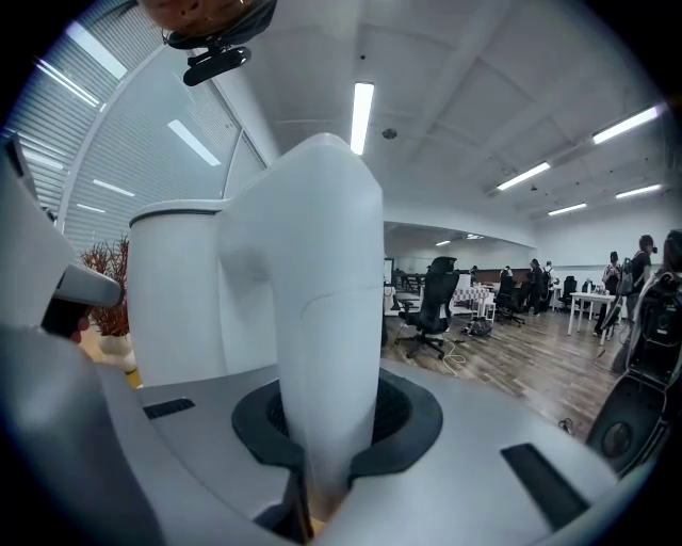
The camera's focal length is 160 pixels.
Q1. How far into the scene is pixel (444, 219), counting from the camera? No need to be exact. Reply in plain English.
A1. 3.6 m or so.

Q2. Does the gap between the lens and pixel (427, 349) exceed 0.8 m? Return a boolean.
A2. True

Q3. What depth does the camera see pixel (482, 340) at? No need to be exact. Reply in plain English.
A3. I'd estimate 1.9 m.

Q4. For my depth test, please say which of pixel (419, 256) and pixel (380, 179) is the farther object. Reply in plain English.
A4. That would be pixel (419, 256).

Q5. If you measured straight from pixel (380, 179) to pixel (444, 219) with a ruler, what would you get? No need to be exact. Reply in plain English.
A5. 1.9 m or so.

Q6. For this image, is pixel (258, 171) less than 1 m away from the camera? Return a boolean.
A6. False

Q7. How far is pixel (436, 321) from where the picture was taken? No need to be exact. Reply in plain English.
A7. Approximately 1.6 m.

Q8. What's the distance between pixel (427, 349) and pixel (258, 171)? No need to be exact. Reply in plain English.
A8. Looks like 3.1 m.

